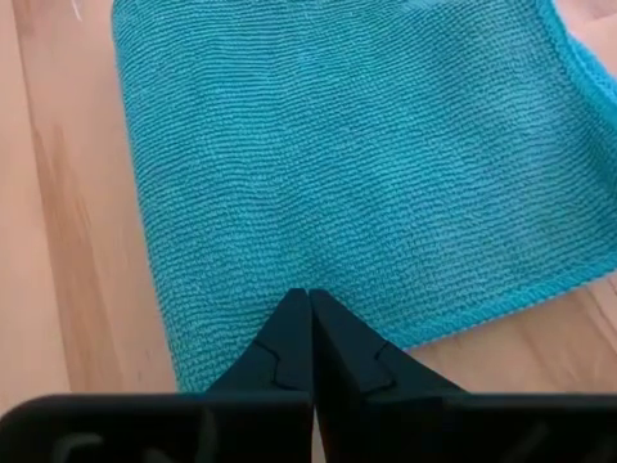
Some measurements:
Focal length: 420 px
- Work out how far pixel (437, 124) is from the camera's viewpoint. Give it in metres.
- 0.130 m
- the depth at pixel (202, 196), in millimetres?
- 115 mm
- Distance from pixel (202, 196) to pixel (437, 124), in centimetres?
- 7.4 cm
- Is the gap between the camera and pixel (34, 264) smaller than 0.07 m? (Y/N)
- N
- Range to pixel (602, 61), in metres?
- 0.154 m
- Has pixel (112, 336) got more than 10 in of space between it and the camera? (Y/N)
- N
